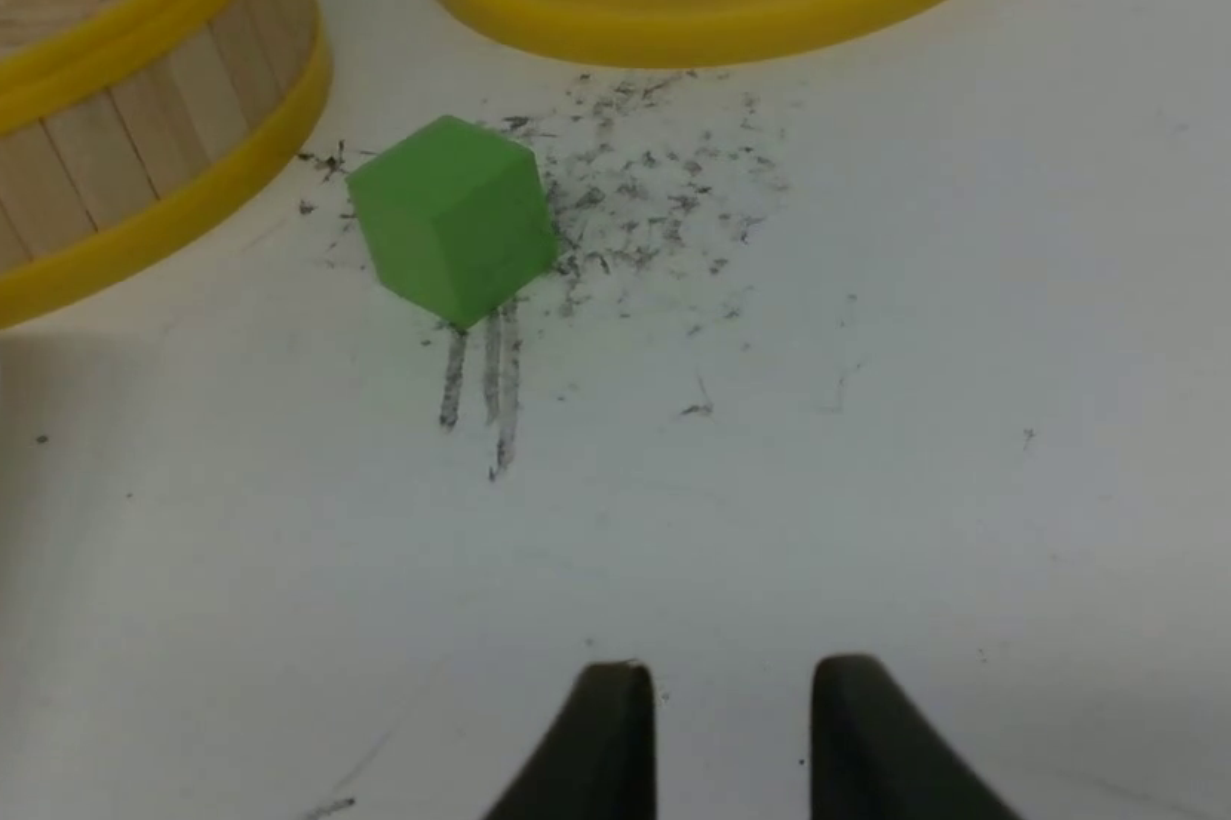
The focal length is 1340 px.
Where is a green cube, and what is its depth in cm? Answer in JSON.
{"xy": [448, 190], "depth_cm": 31.7}
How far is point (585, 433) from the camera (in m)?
0.300
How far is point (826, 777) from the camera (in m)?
0.105
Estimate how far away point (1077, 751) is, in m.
0.230
